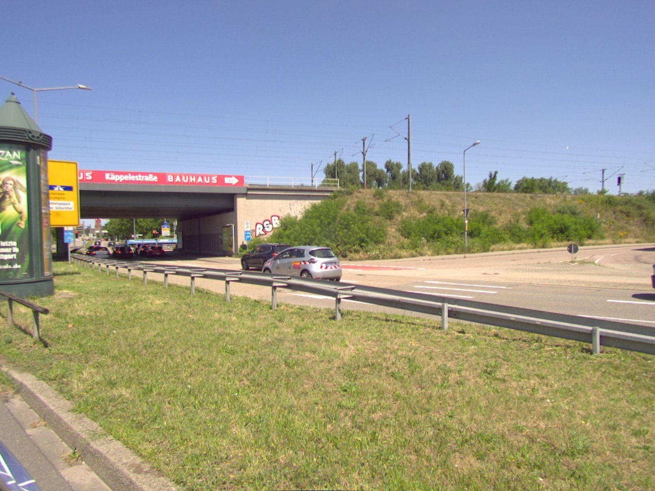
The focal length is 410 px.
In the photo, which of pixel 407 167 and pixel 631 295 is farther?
pixel 407 167

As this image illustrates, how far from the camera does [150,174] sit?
36.1 m

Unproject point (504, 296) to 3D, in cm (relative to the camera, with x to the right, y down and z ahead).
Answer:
(527, 148, 1236)

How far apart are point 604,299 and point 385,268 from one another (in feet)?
49.1

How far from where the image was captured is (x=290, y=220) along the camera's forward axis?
3858cm

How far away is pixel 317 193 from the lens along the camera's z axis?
139 feet

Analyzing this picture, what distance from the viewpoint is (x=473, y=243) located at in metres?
34.6

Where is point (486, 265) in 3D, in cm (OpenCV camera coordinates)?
(981, 122, 2541)

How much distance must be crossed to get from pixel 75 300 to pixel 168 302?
242 centimetres

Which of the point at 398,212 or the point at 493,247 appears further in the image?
the point at 398,212

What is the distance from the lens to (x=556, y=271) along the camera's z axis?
2070 cm

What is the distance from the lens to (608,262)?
25.3 meters

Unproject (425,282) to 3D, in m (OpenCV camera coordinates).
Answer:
(4.12, 1.49, 17.21)

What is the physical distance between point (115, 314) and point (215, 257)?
3567 cm

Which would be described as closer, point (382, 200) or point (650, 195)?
point (382, 200)

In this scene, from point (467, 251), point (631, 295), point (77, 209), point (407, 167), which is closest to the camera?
point (631, 295)

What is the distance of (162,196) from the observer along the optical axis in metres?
38.5

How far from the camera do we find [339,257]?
1556 cm

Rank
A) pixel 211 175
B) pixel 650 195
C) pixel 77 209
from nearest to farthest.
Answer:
pixel 77 209 → pixel 211 175 → pixel 650 195

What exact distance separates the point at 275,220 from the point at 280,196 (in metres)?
2.44

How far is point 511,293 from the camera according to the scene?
13063 millimetres

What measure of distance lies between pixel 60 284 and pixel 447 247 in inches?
1068

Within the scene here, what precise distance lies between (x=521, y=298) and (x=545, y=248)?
2968 centimetres
